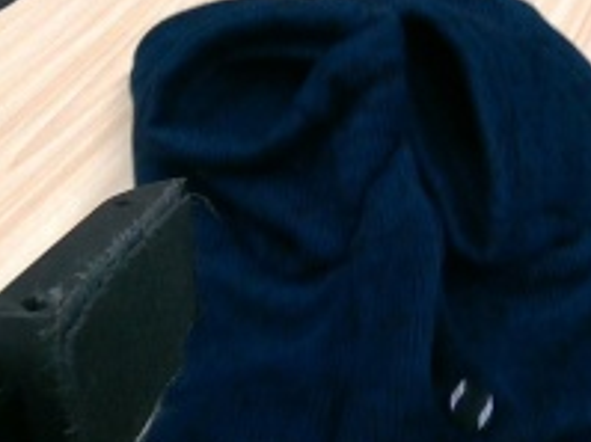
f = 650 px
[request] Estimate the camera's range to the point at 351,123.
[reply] 21.8cm
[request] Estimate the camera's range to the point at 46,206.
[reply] 24.4cm
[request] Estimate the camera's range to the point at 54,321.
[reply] 6.9cm
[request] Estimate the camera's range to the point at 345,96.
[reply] 22.0cm
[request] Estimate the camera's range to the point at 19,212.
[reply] 24.3cm
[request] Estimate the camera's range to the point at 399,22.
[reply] 22.3cm
